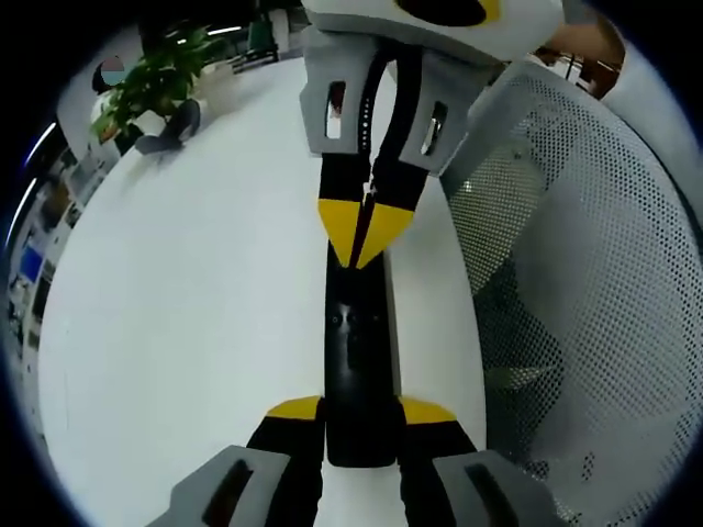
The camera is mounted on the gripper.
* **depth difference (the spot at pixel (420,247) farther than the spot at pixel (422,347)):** 33 millimeters.
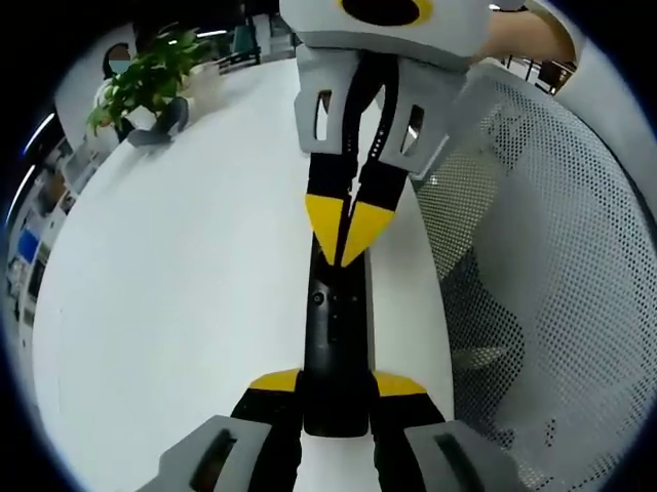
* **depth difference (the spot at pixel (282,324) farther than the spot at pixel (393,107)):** 57 millimeters.
